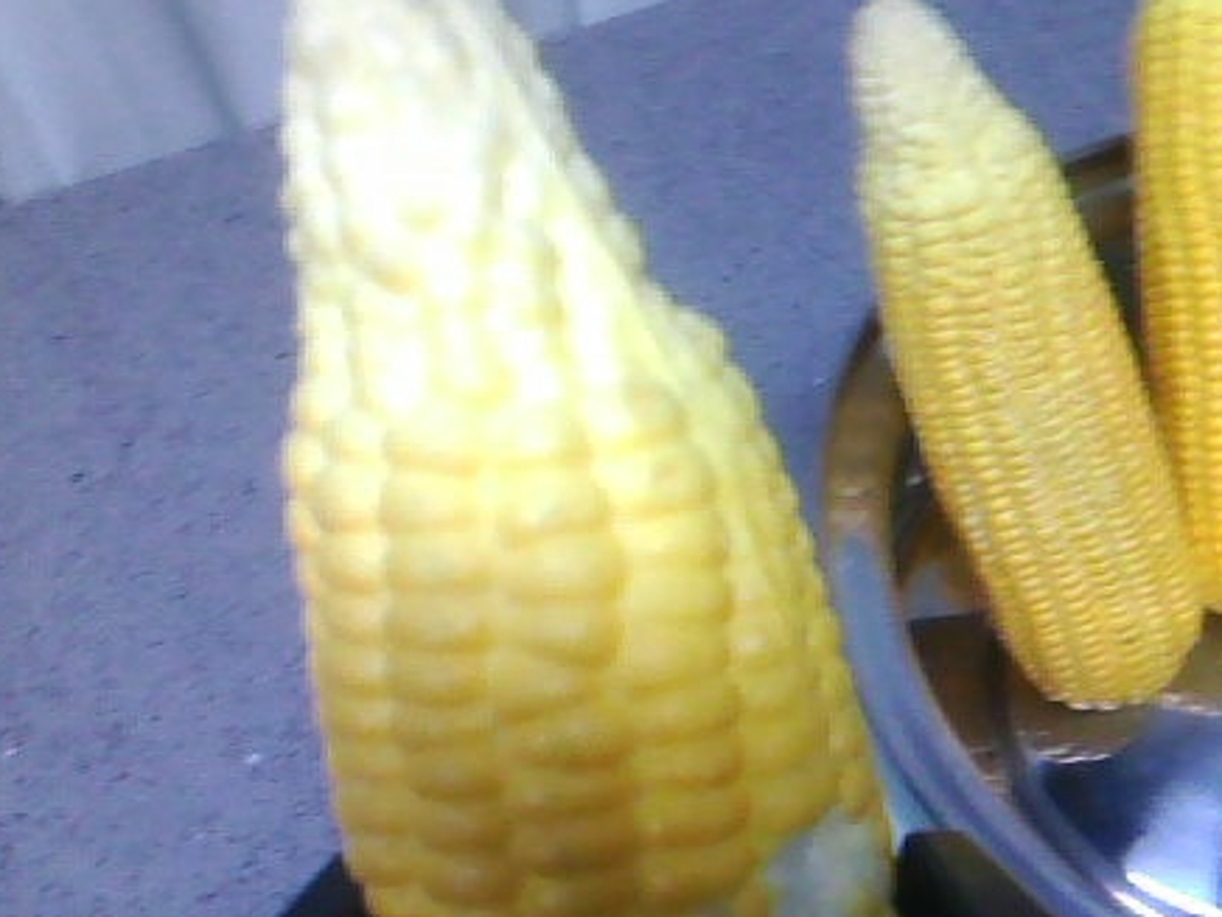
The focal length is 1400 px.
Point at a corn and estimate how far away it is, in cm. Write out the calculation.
Location: (1018, 371)
Endpoints: (899, 384), (1117, 311)
Size in pixels = √((1117 - 899)² + (384 - 311)²) = 230 px
Actual size ≈ 4.7 cm
Distance from the camera = focal length · actual size / size in pixels = 1400 · 4.7 / 230 = 28.6 cm
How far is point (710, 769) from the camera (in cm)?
9.5
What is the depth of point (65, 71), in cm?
50.2
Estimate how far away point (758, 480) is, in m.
0.101
